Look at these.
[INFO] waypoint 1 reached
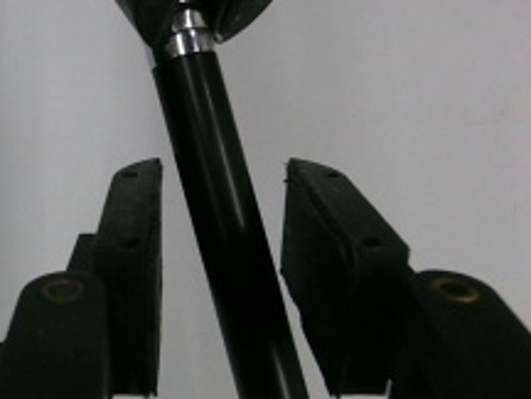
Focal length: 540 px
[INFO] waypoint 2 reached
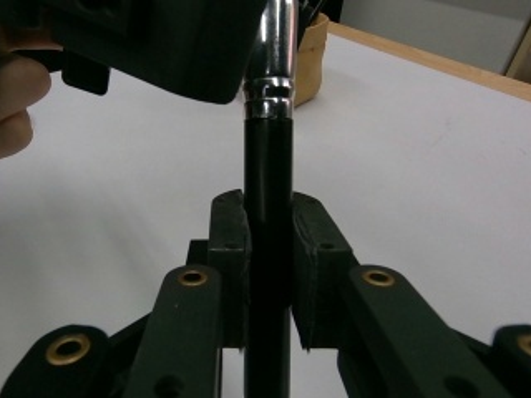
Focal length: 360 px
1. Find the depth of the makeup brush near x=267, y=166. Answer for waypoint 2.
7.4 centimetres or so.
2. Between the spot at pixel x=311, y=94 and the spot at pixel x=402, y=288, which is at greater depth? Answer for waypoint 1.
the spot at pixel x=311, y=94
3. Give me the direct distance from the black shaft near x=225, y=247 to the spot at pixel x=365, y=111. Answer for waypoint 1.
Approximately 20.5 centimetres.
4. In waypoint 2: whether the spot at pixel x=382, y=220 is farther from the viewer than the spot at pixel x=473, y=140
No
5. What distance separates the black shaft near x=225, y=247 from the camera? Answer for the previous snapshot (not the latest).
I'd say 9.2 centimetres.
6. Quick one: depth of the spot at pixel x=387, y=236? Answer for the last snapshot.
The camera is 24.0 centimetres from the spot at pixel x=387, y=236.
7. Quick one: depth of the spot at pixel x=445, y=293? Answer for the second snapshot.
Roughly 21.0 centimetres from the viewpoint.
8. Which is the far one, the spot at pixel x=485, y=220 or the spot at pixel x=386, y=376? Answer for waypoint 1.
The spot at pixel x=485, y=220, I'd say.
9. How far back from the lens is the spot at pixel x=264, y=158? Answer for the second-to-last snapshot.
Around 23.6 centimetres.
